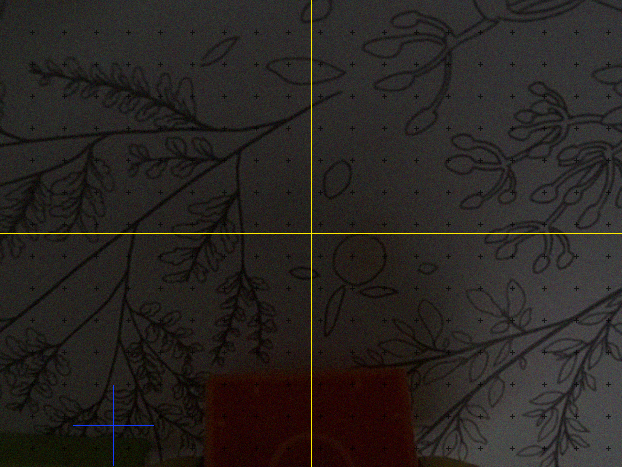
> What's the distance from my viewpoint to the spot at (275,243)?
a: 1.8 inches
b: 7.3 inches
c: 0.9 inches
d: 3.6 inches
d: 3.6 inches
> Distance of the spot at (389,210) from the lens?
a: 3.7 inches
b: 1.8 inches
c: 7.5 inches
a: 3.7 inches
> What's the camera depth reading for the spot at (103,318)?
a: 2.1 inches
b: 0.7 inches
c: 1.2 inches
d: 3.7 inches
d: 3.7 inches
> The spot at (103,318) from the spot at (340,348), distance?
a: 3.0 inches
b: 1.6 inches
b: 1.6 inches
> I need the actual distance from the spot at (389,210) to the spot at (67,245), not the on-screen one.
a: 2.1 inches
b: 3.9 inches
a: 2.1 inches
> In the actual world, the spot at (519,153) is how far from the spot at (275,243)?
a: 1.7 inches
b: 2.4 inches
a: 1.7 inches
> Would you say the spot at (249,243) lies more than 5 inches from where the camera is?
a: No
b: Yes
a: No
